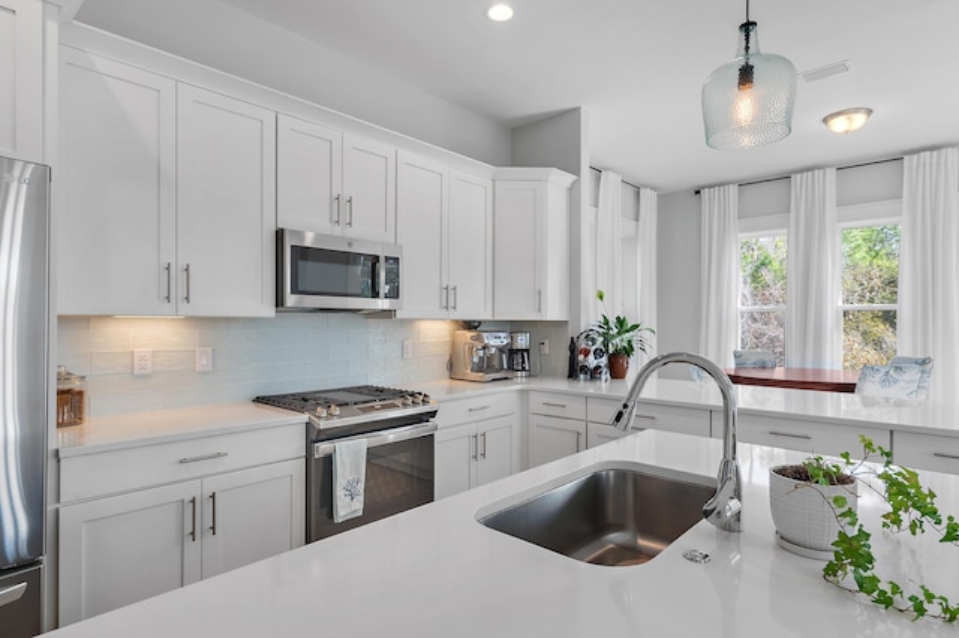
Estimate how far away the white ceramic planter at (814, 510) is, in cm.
95.9
